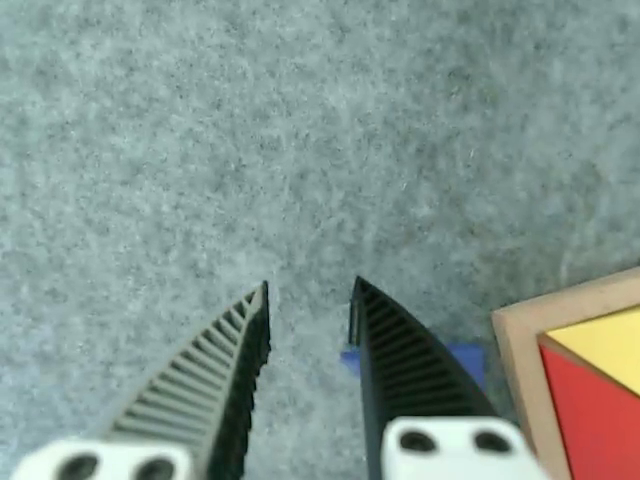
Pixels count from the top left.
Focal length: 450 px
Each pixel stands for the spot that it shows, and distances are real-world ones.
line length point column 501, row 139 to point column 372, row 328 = 88 millimetres
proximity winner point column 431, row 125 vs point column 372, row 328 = Point column 372, row 328
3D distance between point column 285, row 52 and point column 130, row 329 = 107 millimetres
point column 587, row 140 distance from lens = 157 millimetres
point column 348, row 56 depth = 152 millimetres
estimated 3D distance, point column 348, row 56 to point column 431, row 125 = 36 millimetres
